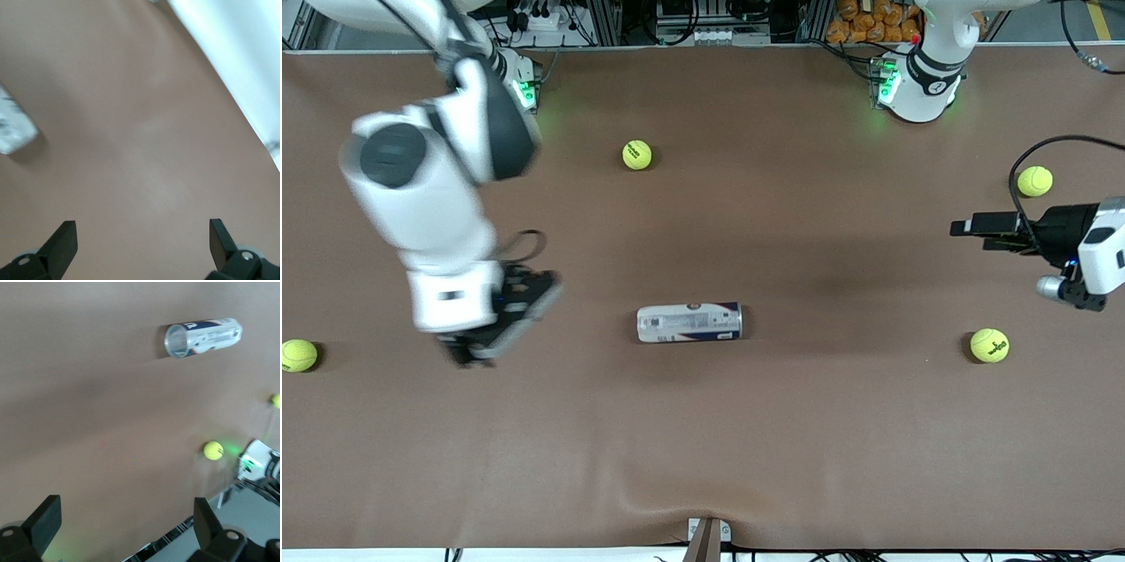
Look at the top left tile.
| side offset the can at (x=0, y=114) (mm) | left 266 |
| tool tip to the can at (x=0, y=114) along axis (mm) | 245 |
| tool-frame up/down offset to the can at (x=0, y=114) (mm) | up 80 |
